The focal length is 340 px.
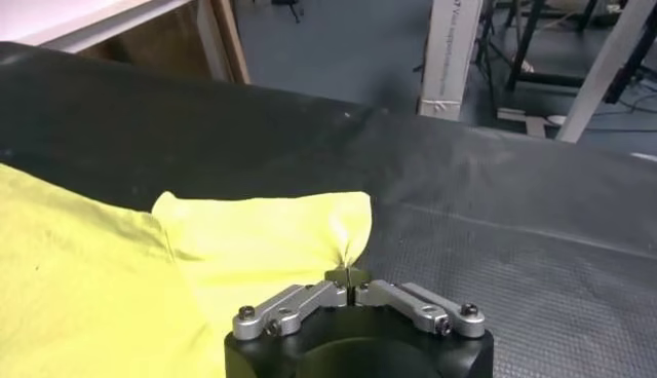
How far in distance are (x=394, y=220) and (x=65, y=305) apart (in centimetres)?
24.3

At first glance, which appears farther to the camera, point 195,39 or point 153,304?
point 195,39

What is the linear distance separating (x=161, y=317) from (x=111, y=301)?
43 mm

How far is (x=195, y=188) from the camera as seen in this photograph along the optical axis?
0.999 feet

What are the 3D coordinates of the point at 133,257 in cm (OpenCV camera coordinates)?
(-15.0, 4.8, 25.5)

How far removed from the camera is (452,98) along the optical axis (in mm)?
1030

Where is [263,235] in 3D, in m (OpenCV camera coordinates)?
(-0.053, 0.033, 0.267)

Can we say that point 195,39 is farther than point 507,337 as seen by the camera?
Yes

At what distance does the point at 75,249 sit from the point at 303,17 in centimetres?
310.8

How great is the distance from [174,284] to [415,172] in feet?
0.70

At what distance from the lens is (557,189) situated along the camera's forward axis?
0.27m

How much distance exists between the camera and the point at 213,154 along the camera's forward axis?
33.6cm

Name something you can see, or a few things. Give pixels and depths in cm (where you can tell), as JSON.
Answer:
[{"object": "T-shirt", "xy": [326, 232]}, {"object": "fabric", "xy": [114, 287], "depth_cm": 24.0}]

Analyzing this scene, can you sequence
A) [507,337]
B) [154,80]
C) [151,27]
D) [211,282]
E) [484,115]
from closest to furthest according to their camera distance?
[507,337]
[211,282]
[154,80]
[151,27]
[484,115]

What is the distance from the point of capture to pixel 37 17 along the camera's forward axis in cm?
73.4

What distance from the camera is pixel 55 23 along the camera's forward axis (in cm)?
70.3

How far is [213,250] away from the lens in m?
0.27

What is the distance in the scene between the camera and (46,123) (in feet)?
1.30
